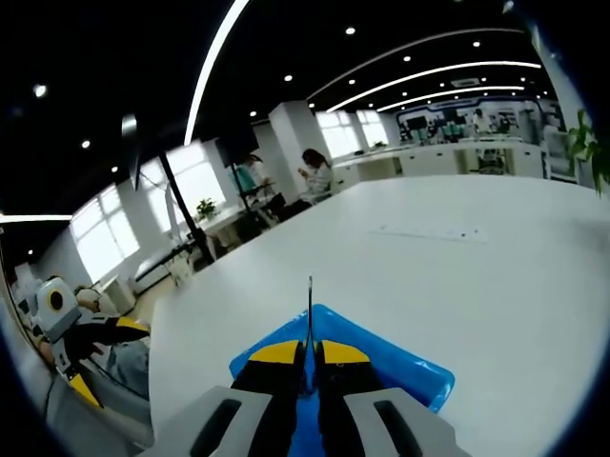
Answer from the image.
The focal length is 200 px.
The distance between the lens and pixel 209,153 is 3.72m.
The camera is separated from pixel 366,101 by 4.68m.
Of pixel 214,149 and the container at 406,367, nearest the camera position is the container at 406,367.
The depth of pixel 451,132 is 3.42m.
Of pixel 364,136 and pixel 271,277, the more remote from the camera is pixel 364,136.
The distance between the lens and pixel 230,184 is 4.09m.
